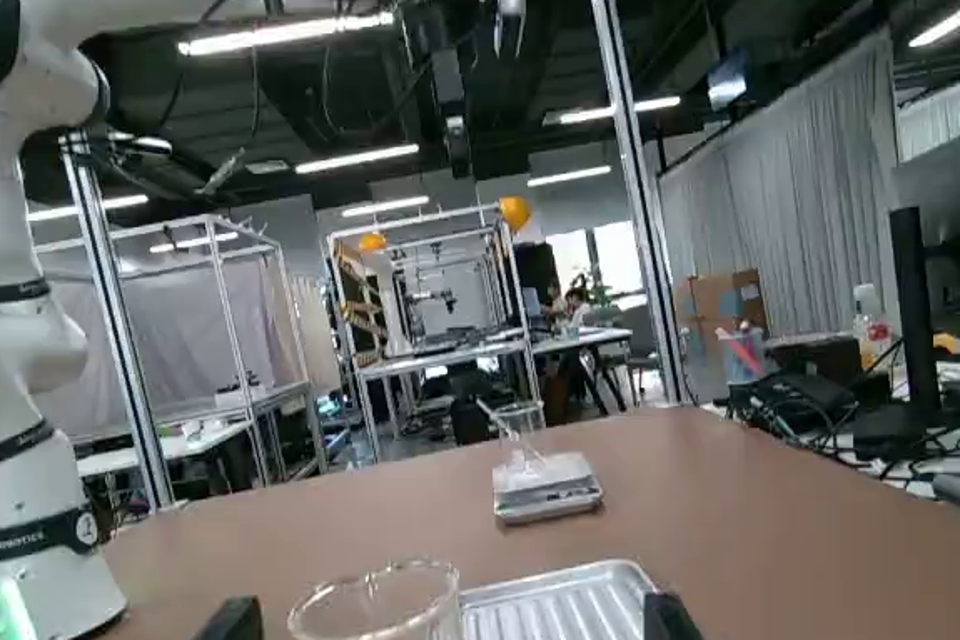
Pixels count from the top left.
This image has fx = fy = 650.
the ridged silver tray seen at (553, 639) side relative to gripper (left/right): right
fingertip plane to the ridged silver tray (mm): 355
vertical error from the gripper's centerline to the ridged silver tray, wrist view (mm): 210 down
